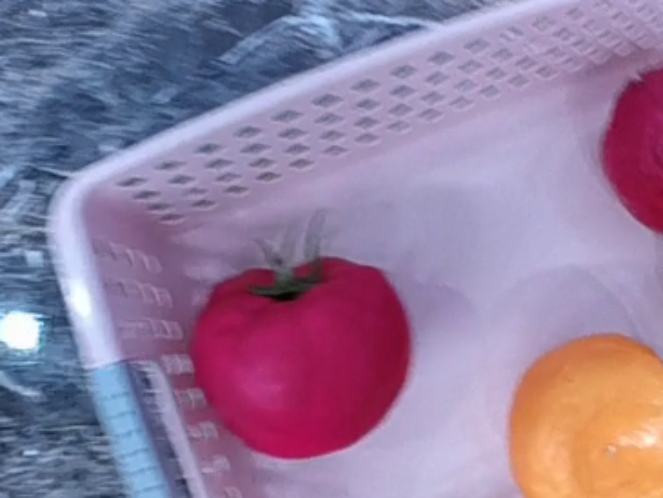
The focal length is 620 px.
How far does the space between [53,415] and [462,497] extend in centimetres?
19.2

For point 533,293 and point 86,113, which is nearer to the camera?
point 533,293

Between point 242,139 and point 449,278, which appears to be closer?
point 242,139

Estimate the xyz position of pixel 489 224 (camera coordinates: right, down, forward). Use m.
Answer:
(0.071, -0.011, 0.273)

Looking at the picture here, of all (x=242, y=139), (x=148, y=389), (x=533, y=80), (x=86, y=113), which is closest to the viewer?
(x=148, y=389)

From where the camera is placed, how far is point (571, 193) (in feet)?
0.896

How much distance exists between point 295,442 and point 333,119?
0.118 meters

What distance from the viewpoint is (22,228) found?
0.284 metres

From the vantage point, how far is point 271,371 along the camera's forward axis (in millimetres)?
199

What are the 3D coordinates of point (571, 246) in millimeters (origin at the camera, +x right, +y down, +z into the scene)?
(109, -2, 269)

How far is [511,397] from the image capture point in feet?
0.850

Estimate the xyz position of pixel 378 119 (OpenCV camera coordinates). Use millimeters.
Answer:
(19, -52, 246)

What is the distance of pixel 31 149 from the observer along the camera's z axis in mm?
292

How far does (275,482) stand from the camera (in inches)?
10.05

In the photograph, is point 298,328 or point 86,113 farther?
point 86,113

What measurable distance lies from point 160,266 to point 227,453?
3.16 inches

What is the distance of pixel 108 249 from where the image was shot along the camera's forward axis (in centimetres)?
20.7

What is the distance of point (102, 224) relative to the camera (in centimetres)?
21.0

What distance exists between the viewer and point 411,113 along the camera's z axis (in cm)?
25.1

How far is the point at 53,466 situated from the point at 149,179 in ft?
0.500

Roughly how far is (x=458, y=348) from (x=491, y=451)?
4.8 centimetres

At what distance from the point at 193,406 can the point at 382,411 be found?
0.069 metres

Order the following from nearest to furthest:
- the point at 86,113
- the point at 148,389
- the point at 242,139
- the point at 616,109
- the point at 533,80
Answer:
1. the point at 148,389
2. the point at 242,139
3. the point at 616,109
4. the point at 533,80
5. the point at 86,113
